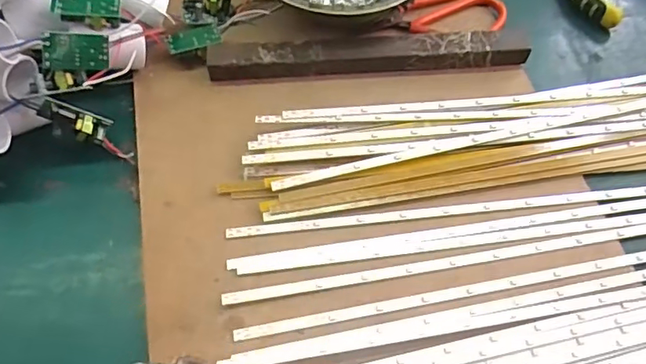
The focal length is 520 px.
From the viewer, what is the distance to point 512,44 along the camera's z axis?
0.353 metres

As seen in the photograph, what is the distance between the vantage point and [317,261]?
0.290 meters

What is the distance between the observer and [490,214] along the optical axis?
1.003ft

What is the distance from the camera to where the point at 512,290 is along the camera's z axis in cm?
28.4

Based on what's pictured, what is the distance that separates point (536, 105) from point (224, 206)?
20.7 cm

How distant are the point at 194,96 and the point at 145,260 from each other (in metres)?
0.115

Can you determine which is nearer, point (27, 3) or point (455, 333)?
point (455, 333)

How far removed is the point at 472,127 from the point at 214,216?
16.6 centimetres

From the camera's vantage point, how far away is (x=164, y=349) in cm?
26.2

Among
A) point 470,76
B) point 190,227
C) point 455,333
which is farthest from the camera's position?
point 470,76

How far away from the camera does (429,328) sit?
26.9 cm

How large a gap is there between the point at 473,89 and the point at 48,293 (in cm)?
29.0

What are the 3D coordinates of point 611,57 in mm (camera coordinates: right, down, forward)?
(204, -88, 371)

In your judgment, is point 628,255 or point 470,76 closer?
point 628,255

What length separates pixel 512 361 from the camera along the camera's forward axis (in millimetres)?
264

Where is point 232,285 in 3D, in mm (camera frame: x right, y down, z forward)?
(-48, 55, 280)

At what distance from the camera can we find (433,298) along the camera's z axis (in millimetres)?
280

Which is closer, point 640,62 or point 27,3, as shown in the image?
point 27,3

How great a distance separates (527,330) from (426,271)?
58 mm

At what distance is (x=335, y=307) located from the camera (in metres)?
0.276

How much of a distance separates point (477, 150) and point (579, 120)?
7.0 cm

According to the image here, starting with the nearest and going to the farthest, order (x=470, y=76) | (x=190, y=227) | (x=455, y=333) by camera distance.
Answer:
1. (x=455, y=333)
2. (x=190, y=227)
3. (x=470, y=76)

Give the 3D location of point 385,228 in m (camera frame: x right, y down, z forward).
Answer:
(0.036, 0.027, 0.301)
